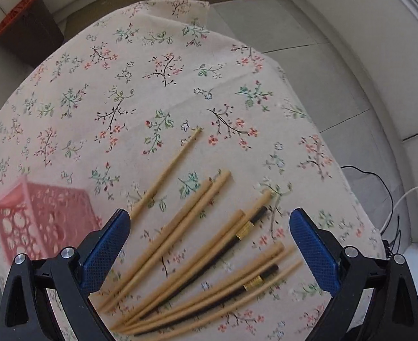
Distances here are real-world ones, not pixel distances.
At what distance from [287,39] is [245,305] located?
0.725 metres

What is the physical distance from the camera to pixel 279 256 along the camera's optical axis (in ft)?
0.615

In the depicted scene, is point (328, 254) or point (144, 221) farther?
point (144, 221)

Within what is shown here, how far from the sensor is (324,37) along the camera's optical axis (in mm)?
536

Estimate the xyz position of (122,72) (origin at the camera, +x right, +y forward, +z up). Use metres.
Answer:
(-0.115, 0.219, 0.126)

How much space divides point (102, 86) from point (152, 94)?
0.076m

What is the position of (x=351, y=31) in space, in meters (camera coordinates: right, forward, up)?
(0.453, 0.382, 0.425)

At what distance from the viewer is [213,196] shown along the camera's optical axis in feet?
0.644

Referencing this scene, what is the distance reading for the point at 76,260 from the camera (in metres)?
0.066

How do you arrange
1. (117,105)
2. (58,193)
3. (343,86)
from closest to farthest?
(58,193)
(117,105)
(343,86)

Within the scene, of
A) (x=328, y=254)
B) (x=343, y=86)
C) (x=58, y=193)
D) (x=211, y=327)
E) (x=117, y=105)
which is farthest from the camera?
(x=343, y=86)

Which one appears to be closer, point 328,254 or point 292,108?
point 328,254

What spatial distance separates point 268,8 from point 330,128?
53.1cm

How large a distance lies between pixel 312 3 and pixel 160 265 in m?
0.861

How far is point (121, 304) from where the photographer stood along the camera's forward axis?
7.07 inches

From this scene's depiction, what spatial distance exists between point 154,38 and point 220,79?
120mm

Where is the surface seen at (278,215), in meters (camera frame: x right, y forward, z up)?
(0.073, 0.195, -0.048)

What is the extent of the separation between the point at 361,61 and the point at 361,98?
0.440ft

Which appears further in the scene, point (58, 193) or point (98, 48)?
point (98, 48)

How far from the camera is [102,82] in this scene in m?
0.216

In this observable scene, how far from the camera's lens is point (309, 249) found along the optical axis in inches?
3.45

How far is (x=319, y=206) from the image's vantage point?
0.196 m

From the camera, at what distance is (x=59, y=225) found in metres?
0.127
